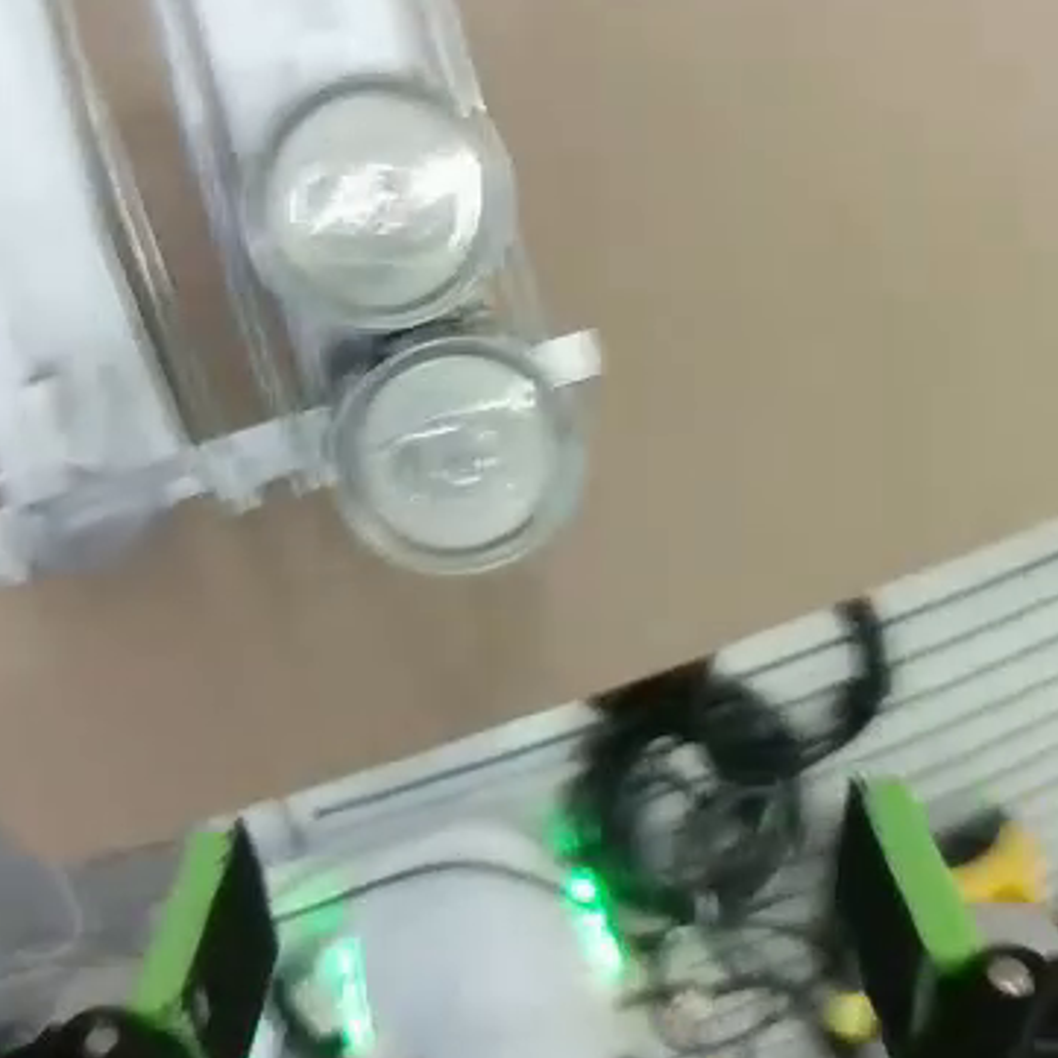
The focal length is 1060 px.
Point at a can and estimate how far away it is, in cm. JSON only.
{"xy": [379, 200], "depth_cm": 20.6}
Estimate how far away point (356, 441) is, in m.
0.223
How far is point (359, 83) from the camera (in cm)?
19.9
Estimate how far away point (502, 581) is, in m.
0.401
